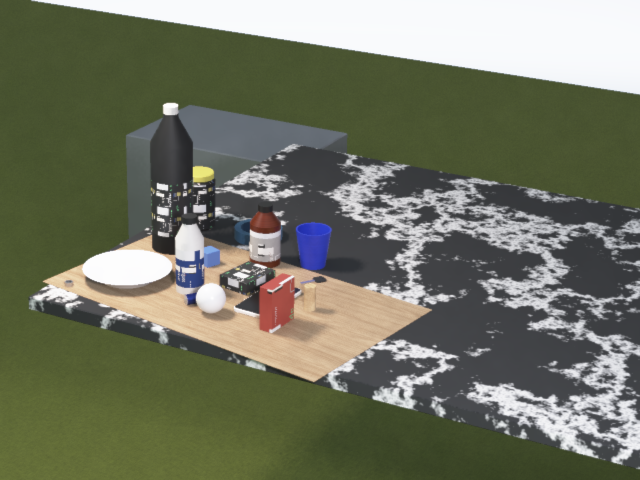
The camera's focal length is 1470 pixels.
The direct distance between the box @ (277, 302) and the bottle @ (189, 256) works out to 0.2 m.
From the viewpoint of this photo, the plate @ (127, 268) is 3.0 m away.
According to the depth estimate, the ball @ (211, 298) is 2.8 m from the camera.
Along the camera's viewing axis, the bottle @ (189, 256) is 2.9 m out.
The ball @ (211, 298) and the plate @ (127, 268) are 0.3 m apart.
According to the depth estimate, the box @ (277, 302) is 2.7 m from the camera.
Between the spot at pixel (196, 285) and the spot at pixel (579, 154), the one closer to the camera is the spot at pixel (196, 285).
